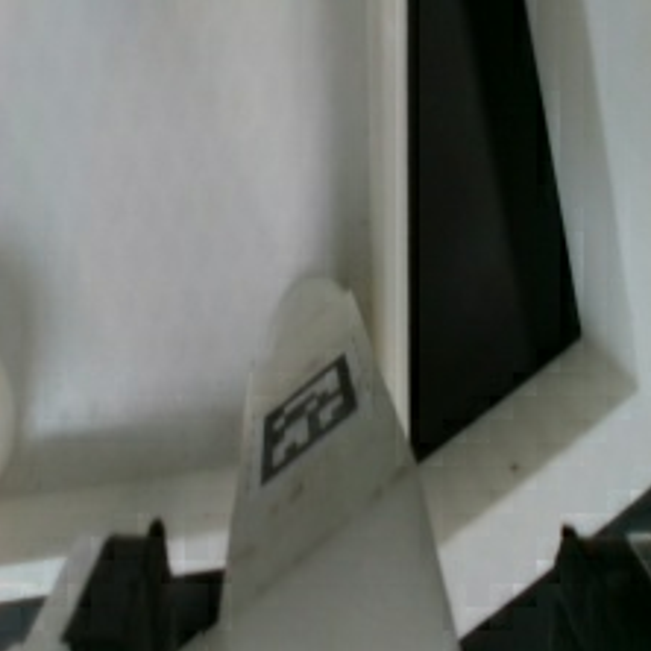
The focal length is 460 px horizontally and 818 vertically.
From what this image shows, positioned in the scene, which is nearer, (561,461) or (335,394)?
(335,394)

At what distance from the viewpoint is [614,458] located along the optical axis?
144mm

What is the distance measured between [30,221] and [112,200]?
2.5 centimetres

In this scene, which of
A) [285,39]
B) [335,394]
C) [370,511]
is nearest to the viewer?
[370,511]

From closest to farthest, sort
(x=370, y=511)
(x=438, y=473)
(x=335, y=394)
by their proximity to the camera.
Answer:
(x=370, y=511) → (x=335, y=394) → (x=438, y=473)

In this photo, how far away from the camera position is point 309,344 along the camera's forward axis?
11.8 centimetres

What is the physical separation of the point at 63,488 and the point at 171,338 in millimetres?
47

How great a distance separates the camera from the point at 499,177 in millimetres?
155

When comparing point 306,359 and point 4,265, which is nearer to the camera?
point 306,359

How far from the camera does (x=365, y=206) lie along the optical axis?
150 millimetres

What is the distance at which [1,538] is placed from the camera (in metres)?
0.15

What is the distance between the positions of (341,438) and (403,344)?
0.07 meters

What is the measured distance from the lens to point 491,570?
5.75 inches

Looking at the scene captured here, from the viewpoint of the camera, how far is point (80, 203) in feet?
0.47

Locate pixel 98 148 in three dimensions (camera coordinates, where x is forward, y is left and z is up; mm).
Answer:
(141, 69, 30)

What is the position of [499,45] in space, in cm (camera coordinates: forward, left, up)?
(14.8, -5.6, 5.0)

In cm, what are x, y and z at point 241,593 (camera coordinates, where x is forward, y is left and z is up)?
(7.2, 1.3, -2.3)

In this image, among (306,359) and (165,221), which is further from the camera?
(165,221)

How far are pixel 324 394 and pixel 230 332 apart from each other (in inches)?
2.46

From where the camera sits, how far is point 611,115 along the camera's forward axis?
127 mm

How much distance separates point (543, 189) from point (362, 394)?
0.10 meters

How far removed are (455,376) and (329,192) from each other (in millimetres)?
59

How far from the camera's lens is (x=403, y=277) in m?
0.15
